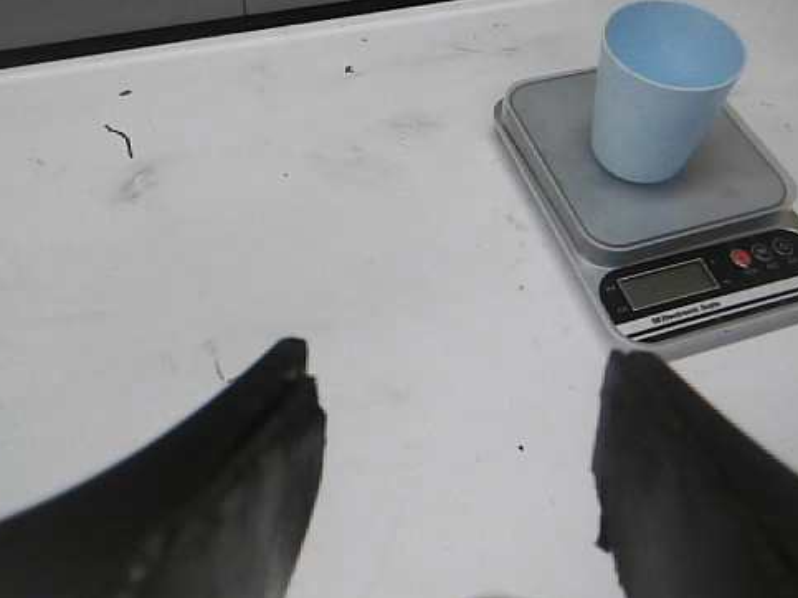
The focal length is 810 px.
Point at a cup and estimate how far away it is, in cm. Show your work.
Position in the image: (661, 91)
Opposite edges: (611, 172), (695, 5)
Apparent span = sqrt((695 - 611)**2 + (172 - 5)**2) = 187 px
Actual span ~ 10.2 cm
Distance from the camera = focal length * actual span / apparent span = 810 * 10.2 / 187 = 44.2 cm
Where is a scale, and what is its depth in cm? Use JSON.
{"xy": [674, 208], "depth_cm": 46.2}
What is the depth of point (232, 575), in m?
0.083
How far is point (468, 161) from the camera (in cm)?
52.4
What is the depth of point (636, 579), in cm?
10.3
